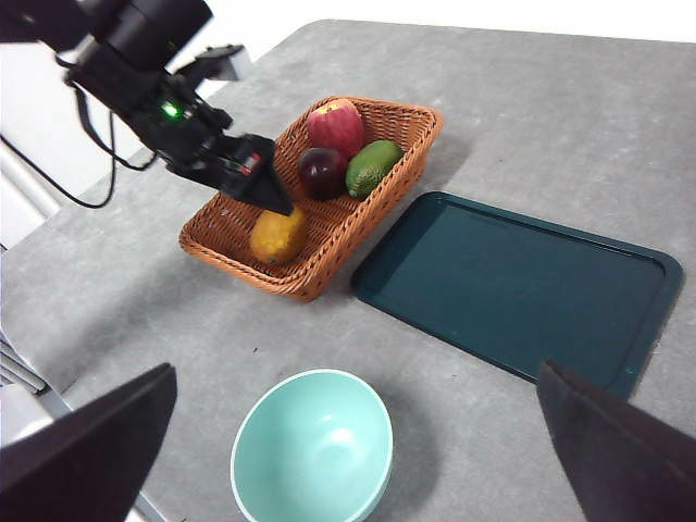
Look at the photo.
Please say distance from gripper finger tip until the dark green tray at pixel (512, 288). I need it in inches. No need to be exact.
14 inches
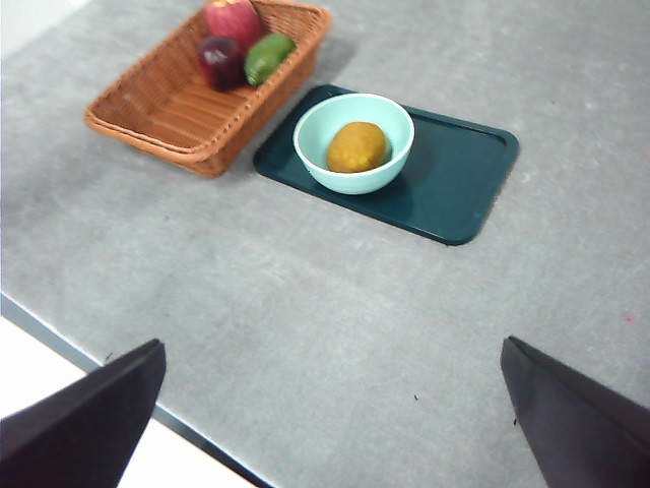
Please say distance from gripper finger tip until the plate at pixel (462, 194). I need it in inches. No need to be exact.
15 inches
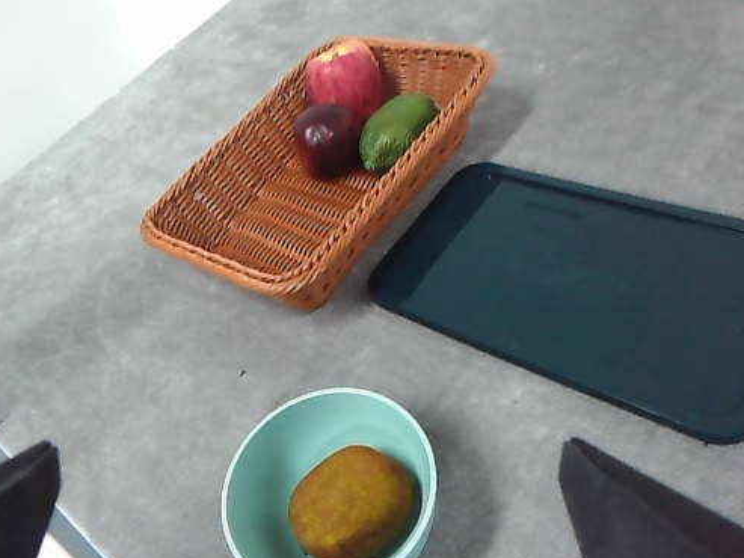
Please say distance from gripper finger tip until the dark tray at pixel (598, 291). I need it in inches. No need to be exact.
15 inches
